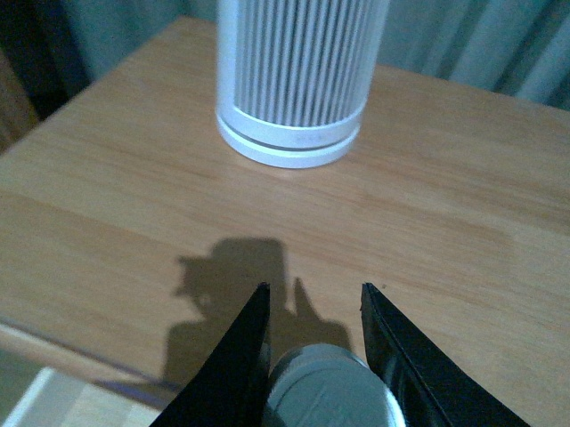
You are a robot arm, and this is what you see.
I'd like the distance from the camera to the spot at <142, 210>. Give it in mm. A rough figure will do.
239

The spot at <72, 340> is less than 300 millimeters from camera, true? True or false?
True

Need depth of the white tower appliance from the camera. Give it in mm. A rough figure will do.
234

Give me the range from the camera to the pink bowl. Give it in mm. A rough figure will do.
No pink bowl in view

